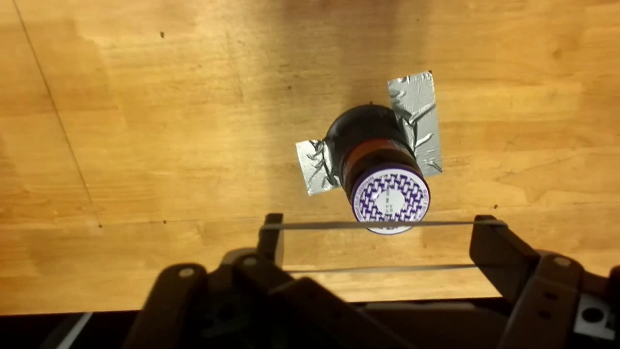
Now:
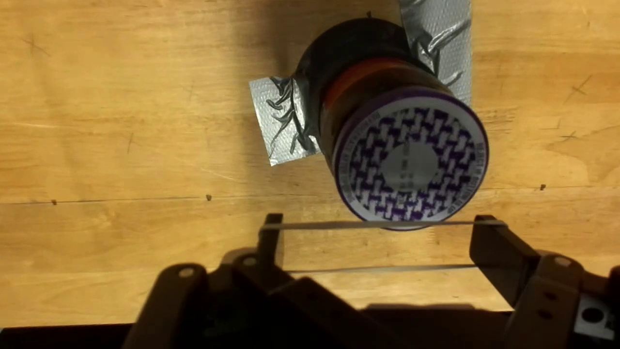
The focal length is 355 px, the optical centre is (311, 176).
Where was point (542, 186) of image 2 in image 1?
[495, 206]
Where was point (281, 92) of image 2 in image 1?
[316, 149]
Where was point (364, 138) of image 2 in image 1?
[366, 188]
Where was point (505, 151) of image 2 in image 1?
[466, 183]
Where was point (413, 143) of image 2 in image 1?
[391, 190]
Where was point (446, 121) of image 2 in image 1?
[407, 180]
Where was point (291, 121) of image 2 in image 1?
[322, 167]
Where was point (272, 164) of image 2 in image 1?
[309, 194]
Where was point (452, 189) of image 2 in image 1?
[413, 212]
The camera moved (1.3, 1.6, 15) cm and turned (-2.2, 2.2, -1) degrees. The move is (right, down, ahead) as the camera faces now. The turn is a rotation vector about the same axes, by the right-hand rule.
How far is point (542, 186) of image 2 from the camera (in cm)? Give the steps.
Same point in image 1: (495, 206)
Lens distortion: small
With the camera's turn undone = (495, 206) rotated by (2.2, -2.2, 1) degrees = (477, 195)
Shift in x = 477 - 542 = -65 px
Pixels from centre = 477 - 311 = 166 px
Depth = (focal length * move right - pixels from centre * move ahead) / shift = (355 * 1.3 - 166 * 15) / (-65) = (461.5 - 2490) / (-65) = -2028.5 / (-65) = 31.2 cm
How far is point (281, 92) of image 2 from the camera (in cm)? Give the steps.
Same point in image 1: (316, 149)
Lens distortion: small
With the camera's turn undone = (316, 149) rotated by (2.2, -2.2, 1) degrees = (303, 135)
Shift in y = 135 - 92 = 43 px
Pixels from centre = 135 - 176 = -41 px
Depth = (focal length * move down - pixels from centre * move ahead) / shift = (355 * 1.6 - (-41) * 15) / 43 = (568 - (-615)) / 43 = 1183 / 43 = 27.5 cm
